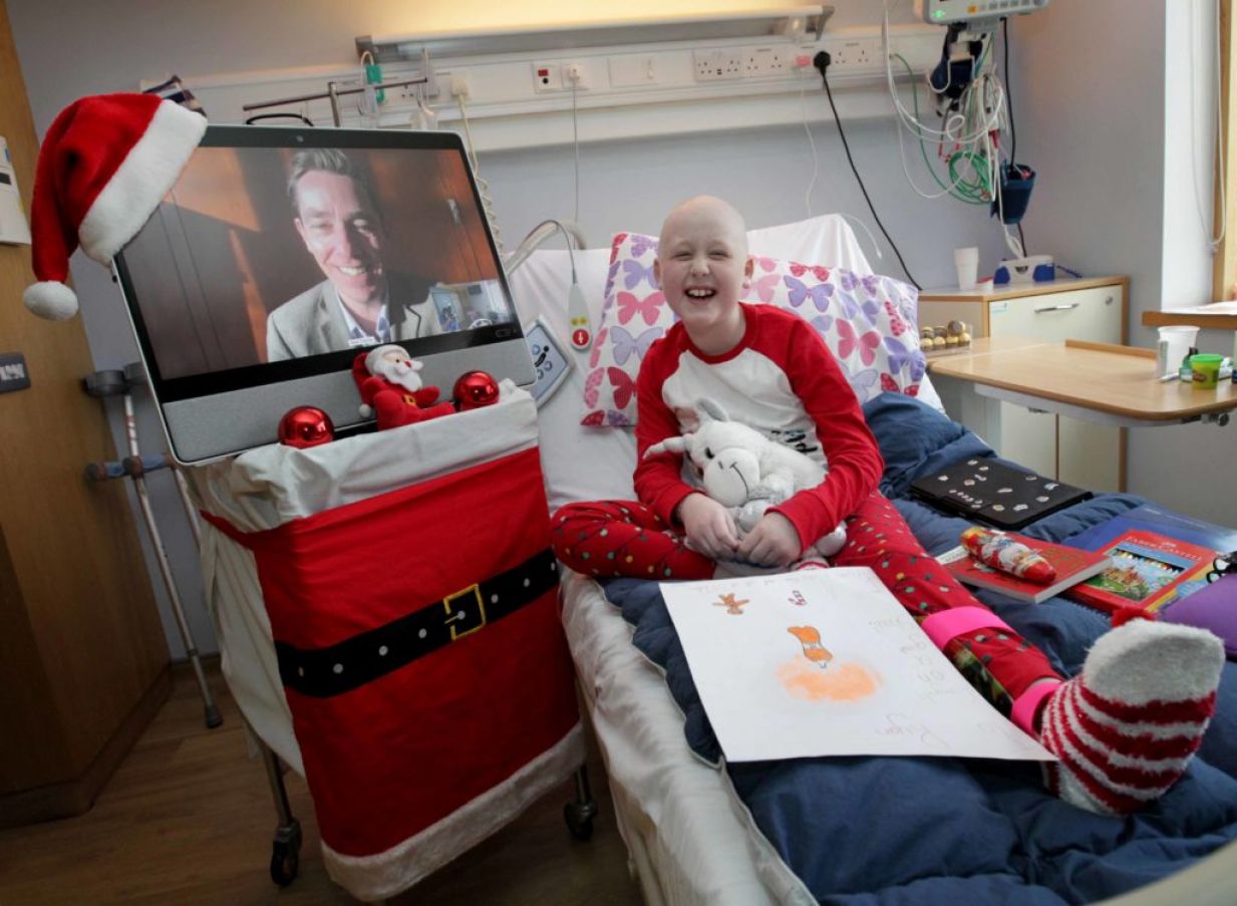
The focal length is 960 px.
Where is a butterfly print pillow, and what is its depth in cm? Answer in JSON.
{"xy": [785, 285], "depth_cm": 192.1}
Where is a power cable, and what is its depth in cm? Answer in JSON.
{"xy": [842, 132], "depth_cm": 256.5}
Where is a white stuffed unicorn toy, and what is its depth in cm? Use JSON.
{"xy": [748, 471], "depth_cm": 144.9}
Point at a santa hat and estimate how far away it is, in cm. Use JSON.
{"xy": [101, 184], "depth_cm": 126.4}
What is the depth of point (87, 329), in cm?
233.1
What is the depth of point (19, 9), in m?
2.199
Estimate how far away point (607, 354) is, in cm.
190.5
